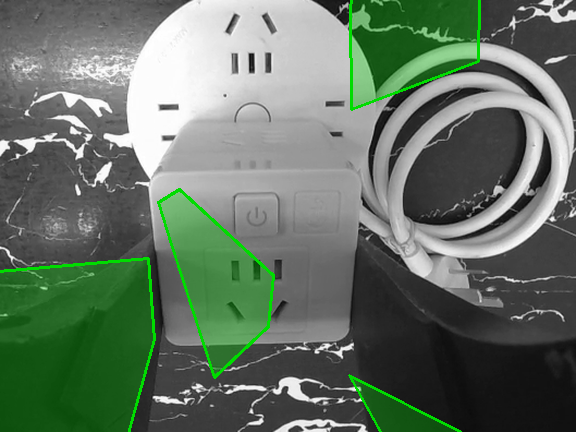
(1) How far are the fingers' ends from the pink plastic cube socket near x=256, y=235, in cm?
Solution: 2.9 cm
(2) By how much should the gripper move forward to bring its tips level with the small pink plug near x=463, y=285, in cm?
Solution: 2.4 cm
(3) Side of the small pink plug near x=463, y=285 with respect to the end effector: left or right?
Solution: right
